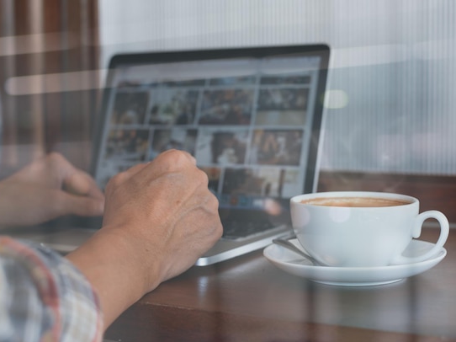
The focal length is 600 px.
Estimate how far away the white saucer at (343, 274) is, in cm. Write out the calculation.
Opposite edges: (265, 257), (446, 253)
Real span across the line of sight ≈ 13.0 cm
Span in pixels = √((446 − 265)² + (257 − 253)²) = 181 px
Distance from the camera = focal length × real span ÷ span in pixels = 600 × 13.0 ÷ 181 = 43.1 cm
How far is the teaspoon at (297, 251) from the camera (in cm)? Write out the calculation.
Opposite edges: (274, 239), (324, 265)
Real span across the line of sight ≈ 4.8 cm
Span in pixels = √((324 − 274)² + (265 − 239)²) = 56 px
Distance from the camera = focal length × real span ÷ span in pixels = 600 × 4.8 ÷ 56 = 51.4 cm
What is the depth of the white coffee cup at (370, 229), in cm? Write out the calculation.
Opposite edges: (293, 228), (449, 228)
Real span across the line of sight ≈ 11.7 cm
Span in pixels = 449 − 293 = 156 px
Distance from the camera = focal length × real span ÷ span in pixels = 600 × 11.7 ÷ 156 = 45.0 cm
